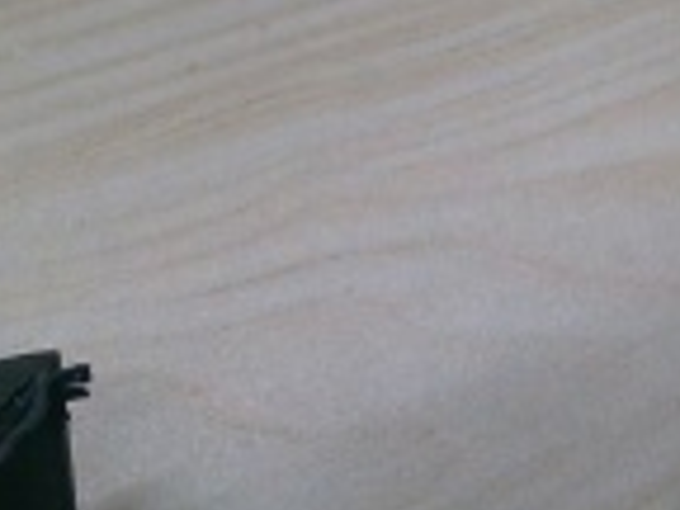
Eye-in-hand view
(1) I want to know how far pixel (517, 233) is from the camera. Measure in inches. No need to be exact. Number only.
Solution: 5
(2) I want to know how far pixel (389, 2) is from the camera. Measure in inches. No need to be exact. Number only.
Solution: 6
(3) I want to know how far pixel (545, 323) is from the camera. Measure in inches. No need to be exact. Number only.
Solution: 5
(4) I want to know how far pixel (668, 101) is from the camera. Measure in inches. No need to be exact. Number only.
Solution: 5
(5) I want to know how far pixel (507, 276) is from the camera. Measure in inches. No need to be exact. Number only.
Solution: 5
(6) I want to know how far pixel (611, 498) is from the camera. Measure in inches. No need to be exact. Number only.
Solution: 4
